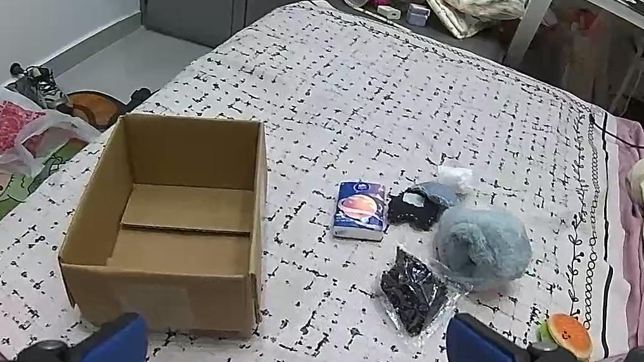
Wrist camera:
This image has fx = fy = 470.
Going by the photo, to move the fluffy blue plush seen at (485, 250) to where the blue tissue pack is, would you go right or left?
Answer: left
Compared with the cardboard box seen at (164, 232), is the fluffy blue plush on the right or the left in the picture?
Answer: right
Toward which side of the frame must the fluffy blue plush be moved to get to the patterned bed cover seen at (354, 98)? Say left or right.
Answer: left
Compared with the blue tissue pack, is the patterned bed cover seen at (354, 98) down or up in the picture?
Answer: up
